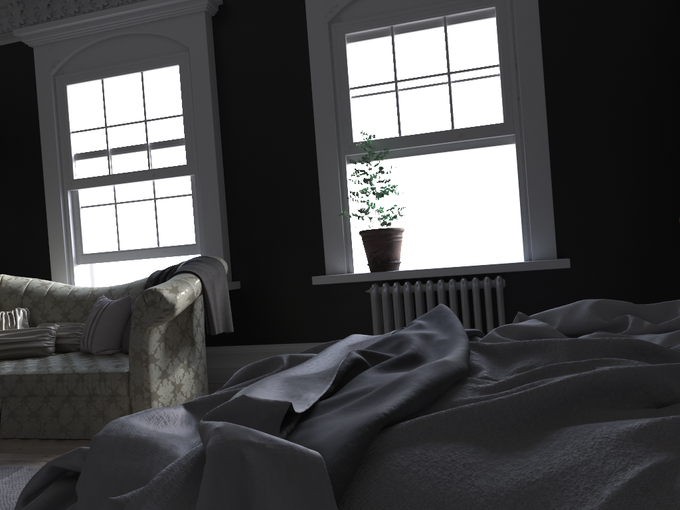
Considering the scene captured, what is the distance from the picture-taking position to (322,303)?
5129 mm

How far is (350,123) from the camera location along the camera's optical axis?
4.91 m

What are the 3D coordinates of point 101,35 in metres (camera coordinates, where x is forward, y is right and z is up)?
(5.49, -2.22, 2.15)

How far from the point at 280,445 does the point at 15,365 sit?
13.2 ft

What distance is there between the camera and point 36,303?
5070mm

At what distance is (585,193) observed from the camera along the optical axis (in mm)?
4538

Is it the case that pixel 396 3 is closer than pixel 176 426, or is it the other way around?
pixel 176 426

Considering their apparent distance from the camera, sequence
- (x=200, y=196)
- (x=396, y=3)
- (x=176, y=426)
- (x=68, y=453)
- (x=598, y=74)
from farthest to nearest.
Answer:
(x=200, y=196), (x=396, y=3), (x=598, y=74), (x=176, y=426), (x=68, y=453)

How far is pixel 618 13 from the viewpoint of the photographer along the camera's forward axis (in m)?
4.44

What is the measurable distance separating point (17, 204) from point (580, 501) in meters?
6.34

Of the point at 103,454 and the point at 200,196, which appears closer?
the point at 103,454

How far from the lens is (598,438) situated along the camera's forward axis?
0.97m

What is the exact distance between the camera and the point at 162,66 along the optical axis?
17.6ft

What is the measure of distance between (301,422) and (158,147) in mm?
4703

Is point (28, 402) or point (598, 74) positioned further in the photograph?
point (598, 74)

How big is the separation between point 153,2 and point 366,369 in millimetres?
4740

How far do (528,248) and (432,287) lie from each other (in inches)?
31.5

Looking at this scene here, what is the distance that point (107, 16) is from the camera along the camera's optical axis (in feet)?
17.6

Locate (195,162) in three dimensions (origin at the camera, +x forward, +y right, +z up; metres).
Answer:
(5.29, -1.30, 0.94)

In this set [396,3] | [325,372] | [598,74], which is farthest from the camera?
[396,3]

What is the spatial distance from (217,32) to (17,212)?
2746mm

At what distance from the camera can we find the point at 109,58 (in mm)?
5524

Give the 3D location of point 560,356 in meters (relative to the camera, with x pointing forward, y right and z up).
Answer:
(1.61, 0.61, -0.25)
